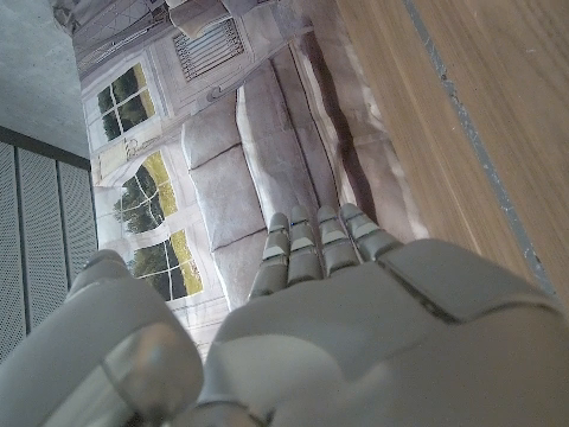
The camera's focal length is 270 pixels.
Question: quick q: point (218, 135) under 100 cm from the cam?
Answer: Yes.

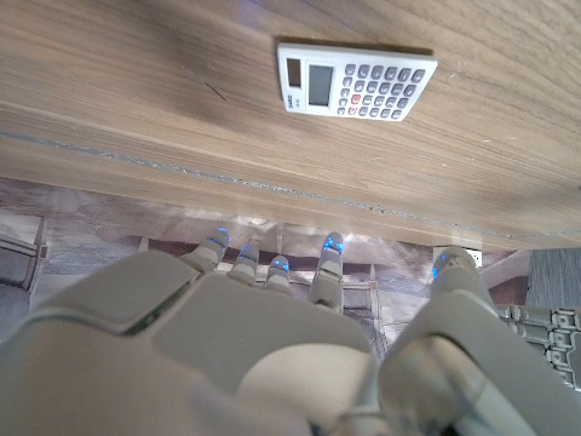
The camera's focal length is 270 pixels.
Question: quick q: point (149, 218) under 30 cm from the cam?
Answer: No.

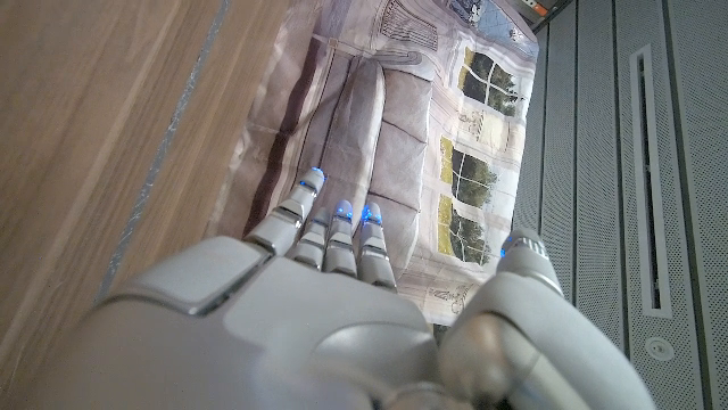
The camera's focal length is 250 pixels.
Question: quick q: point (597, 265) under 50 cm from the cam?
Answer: No.

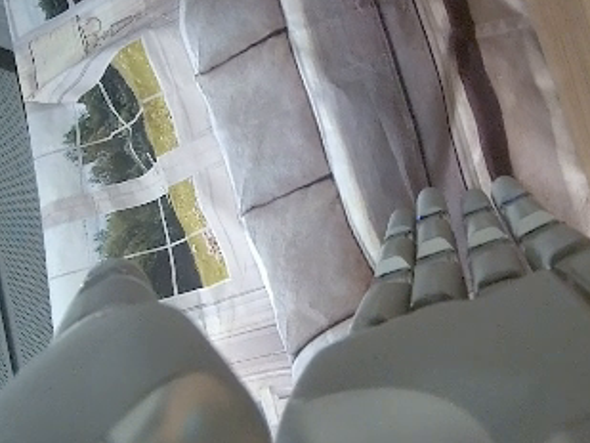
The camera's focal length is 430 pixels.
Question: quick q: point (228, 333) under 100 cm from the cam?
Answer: Yes.

